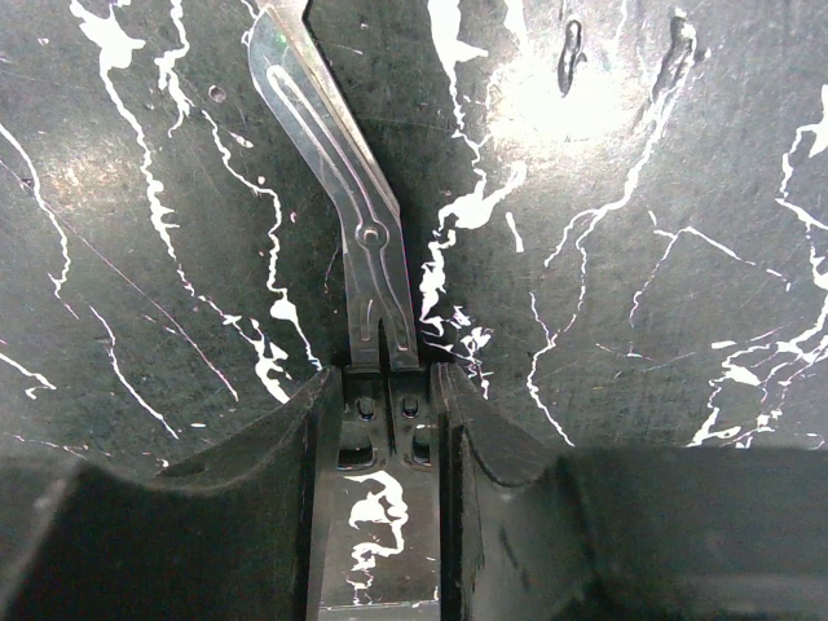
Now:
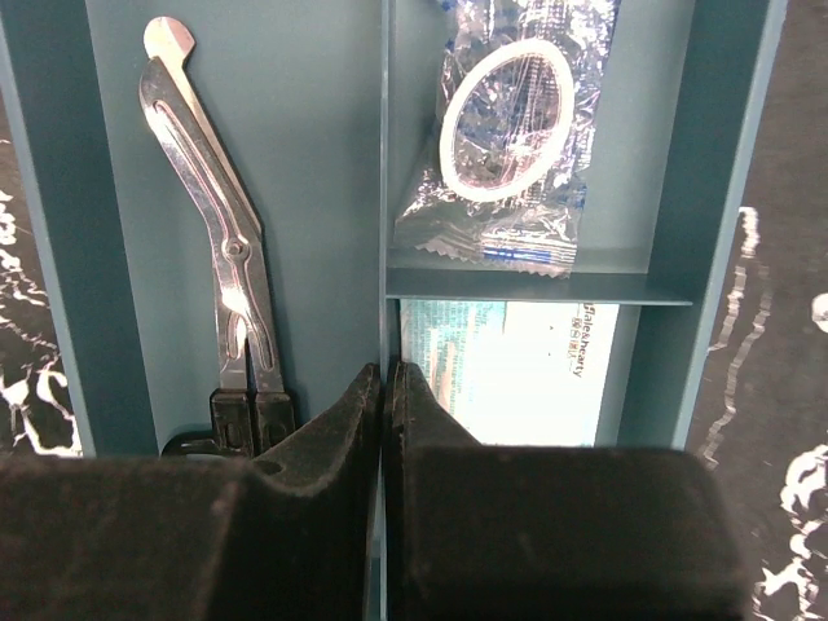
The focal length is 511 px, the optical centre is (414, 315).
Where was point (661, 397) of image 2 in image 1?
out of view
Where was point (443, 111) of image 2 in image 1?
out of view
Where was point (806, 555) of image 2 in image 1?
out of view
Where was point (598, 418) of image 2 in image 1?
out of view
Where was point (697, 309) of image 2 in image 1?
out of view
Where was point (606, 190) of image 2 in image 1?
out of view
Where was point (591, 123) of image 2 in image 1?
out of view
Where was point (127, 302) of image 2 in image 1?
out of view
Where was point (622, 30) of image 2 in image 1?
out of view
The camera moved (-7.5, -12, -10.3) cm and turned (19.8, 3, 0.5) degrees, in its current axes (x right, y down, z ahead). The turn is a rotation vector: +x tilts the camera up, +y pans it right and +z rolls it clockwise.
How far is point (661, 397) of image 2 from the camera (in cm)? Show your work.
Same point in image 1: out of view, so can't triangulate
Depth ≈ 13.8 cm
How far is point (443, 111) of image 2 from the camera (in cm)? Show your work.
Same point in image 1: out of view, so can't triangulate
Depth ≈ 11.7 cm
